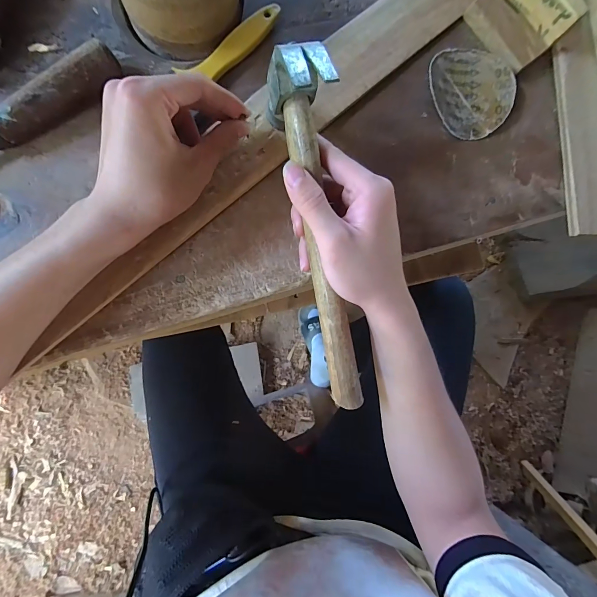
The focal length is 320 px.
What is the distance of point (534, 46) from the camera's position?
322 millimetres

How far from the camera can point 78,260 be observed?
0.218 m

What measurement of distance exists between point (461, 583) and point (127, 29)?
1.832 ft

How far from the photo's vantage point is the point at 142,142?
0.704 ft

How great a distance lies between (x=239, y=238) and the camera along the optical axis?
0.958 ft

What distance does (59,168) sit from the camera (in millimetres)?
277

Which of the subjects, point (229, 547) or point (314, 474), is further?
point (314, 474)

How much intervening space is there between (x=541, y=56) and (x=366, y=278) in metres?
0.334

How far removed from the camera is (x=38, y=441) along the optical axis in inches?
37.72

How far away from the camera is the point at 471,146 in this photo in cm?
32.5

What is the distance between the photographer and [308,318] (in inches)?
39.54

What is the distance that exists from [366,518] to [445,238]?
16.77 inches

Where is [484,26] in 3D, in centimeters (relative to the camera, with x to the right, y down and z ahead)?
(18.7, -27.3, 32.4)

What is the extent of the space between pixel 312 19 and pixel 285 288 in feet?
0.861

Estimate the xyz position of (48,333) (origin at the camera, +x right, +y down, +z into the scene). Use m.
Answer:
(-0.196, 0.028, 0.253)

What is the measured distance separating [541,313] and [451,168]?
1.038m

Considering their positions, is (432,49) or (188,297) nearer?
(188,297)

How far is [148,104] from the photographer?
206 mm

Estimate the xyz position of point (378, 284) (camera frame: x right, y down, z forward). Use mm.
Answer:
(59, -11, 241)

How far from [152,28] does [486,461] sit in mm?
1302

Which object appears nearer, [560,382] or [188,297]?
[188,297]

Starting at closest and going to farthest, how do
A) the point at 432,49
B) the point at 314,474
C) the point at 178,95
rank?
the point at 178,95 → the point at 432,49 → the point at 314,474

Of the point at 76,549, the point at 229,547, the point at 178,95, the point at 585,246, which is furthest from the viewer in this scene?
the point at 585,246
